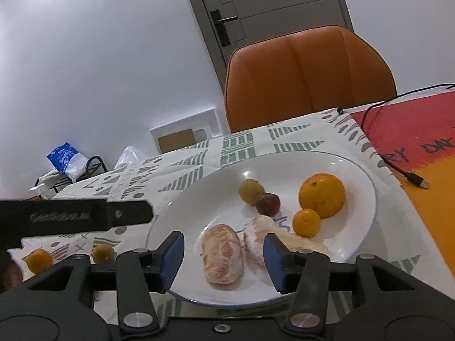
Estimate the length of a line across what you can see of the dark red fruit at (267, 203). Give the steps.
Real size: about 2.4 cm
Edge pixels: (256, 201), (279, 206)
Apparent size = sqrt((279 - 256)^2 + (206 - 201)^2) = 24 px
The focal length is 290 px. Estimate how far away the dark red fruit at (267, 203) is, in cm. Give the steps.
Distance from the camera = focal length * real size / apparent size = 290 * 2.4 / 24 = 29.0 cm
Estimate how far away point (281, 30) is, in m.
1.50
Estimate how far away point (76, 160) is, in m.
1.88
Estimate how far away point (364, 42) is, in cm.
66.5
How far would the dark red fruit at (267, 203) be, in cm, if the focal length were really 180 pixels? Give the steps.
Distance from the camera = focal length * real size / apparent size = 180 * 2.4 / 24 = 18.0 cm
